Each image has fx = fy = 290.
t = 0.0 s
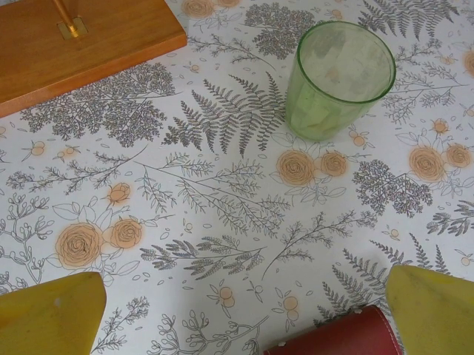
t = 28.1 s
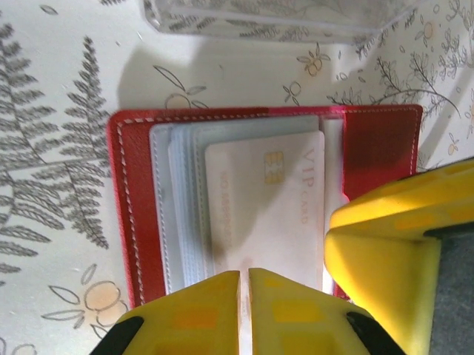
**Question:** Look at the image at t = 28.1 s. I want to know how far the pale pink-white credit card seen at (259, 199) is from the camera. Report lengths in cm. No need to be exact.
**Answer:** 10 centimeters

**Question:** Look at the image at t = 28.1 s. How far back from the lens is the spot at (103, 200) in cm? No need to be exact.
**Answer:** 9 centimeters

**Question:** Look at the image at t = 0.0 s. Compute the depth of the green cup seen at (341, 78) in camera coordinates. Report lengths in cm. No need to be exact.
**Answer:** 28 centimeters

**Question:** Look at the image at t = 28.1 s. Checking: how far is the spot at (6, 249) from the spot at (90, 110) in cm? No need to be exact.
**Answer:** 4 centimeters

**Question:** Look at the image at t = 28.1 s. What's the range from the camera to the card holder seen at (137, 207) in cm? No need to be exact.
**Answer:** 9 centimeters

